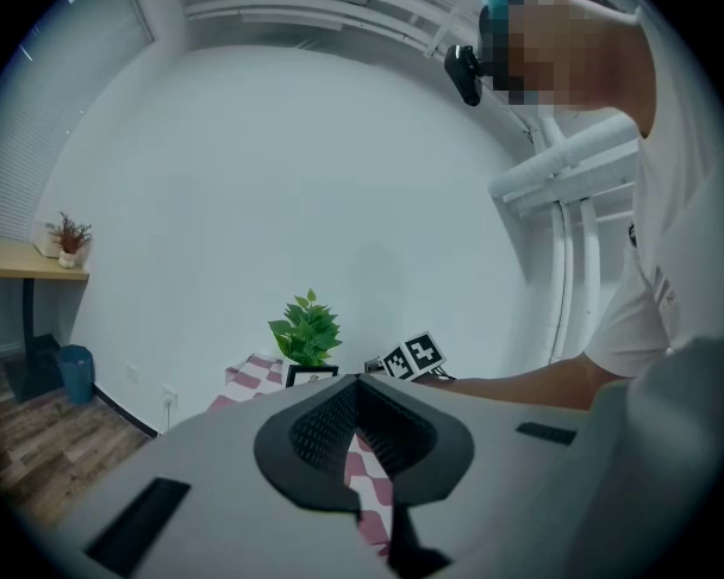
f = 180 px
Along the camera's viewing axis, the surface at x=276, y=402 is 71 millimetres out.
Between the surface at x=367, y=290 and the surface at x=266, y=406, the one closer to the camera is the surface at x=266, y=406.
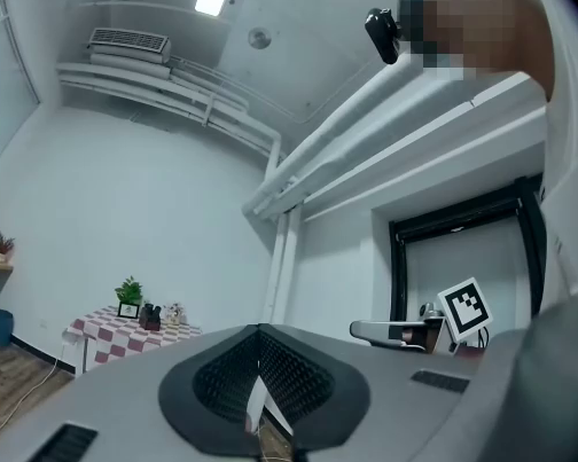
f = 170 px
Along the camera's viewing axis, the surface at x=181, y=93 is 1199 millimetres out.
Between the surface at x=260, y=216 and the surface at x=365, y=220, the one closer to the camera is the surface at x=365, y=220.
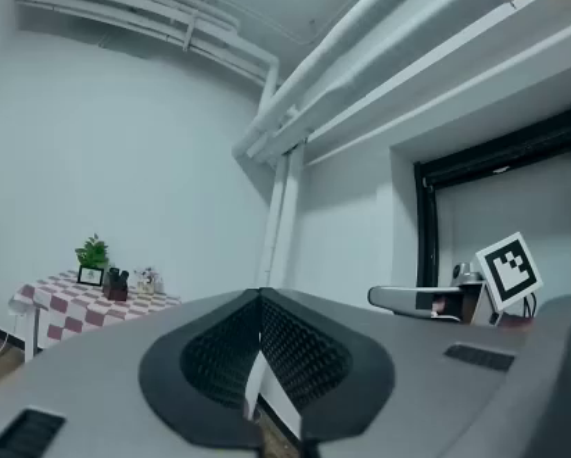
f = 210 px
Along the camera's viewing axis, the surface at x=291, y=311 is 90 millimetres out.
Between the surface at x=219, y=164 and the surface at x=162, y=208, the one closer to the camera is the surface at x=162, y=208.
